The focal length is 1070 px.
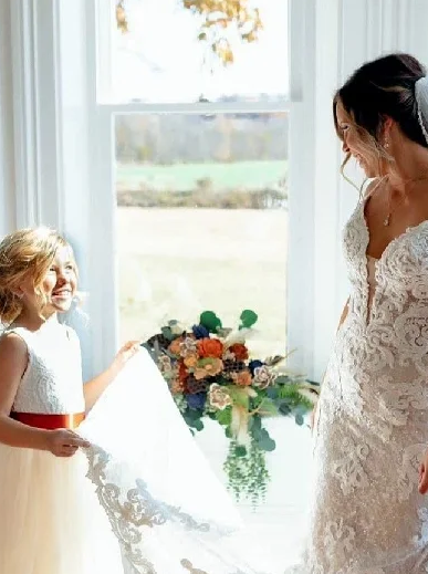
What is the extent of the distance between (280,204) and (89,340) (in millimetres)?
816

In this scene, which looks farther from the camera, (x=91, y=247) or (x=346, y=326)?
(x=91, y=247)

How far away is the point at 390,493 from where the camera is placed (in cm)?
246

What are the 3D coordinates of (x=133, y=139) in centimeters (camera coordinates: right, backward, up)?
(-28, -366, 50)

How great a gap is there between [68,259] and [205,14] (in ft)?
3.84

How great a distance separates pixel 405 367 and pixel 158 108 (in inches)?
60.8

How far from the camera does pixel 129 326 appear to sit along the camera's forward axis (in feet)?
12.3

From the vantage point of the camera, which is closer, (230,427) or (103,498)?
(103,498)

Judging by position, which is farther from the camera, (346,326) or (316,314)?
(316,314)

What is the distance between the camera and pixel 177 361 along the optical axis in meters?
3.42

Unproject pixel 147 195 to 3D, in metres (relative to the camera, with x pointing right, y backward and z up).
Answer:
(-0.23, -3.68, 0.31)

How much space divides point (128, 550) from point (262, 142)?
1.65 meters

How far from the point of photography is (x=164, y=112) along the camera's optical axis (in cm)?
360

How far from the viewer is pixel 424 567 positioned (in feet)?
8.05

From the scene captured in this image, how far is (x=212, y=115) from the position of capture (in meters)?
3.59

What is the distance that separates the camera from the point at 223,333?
3497 mm

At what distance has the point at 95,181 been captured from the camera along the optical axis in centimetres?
371

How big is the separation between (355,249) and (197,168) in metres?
1.20

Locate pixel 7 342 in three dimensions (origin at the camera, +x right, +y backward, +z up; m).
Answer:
(-0.52, -2.68, -0.14)

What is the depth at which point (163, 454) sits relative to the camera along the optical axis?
8.94 ft

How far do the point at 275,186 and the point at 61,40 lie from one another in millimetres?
857
